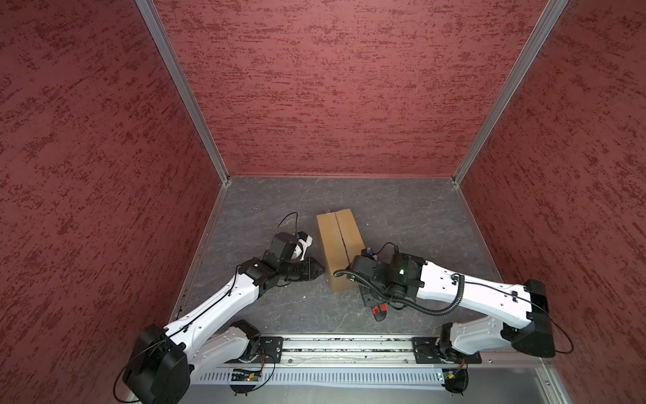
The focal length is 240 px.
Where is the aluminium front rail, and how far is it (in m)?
(302, 350), 0.766 m
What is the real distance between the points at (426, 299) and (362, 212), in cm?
63.5
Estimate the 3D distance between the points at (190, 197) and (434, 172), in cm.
113.6
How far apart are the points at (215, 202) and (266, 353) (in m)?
0.73
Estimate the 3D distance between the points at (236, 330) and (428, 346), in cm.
57.4
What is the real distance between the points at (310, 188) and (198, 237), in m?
0.54
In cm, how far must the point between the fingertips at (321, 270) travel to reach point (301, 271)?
10.9
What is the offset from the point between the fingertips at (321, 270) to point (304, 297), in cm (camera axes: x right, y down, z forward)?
-6.1, 11.5, 6.7
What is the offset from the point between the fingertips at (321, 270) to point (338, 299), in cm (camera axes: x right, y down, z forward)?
5.8, 11.9, 6.3
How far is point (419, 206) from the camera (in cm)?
112.9
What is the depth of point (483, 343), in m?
0.56
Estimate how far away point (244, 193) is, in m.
1.17
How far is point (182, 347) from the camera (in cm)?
41.1
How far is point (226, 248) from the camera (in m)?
0.98
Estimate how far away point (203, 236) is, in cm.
106.9
